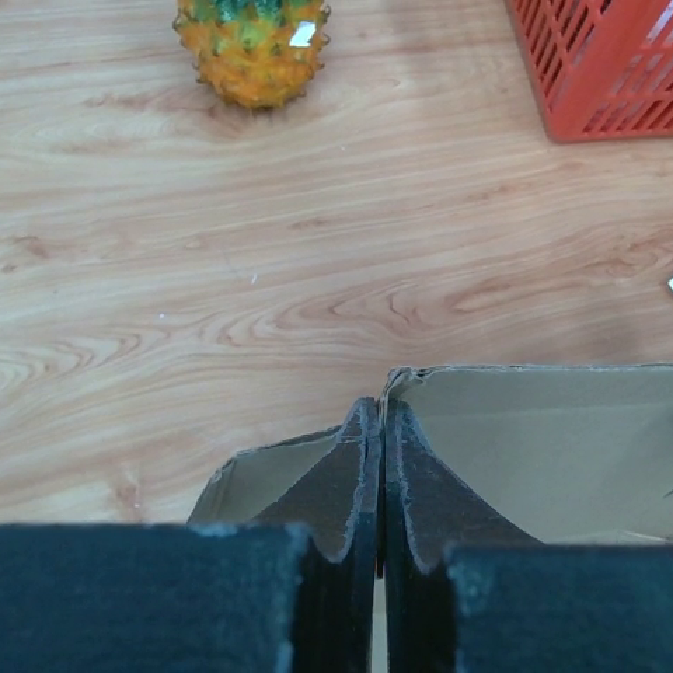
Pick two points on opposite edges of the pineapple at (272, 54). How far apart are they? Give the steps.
True size ~ 8.2 cm
Edges: (194, 54), (318, 54)
Size in pixels = 318 - 194 = 124 px
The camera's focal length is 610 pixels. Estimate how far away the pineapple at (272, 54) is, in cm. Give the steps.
Depth = focal length * true size / size in pixels = 610 * 8.2 / 124 = 40.3 cm
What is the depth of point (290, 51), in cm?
39.7
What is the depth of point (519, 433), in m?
0.19
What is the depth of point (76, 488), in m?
0.35
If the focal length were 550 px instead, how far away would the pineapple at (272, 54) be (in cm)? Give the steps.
Depth = focal length * true size / size in pixels = 550 * 8.2 / 124 = 36.4 cm
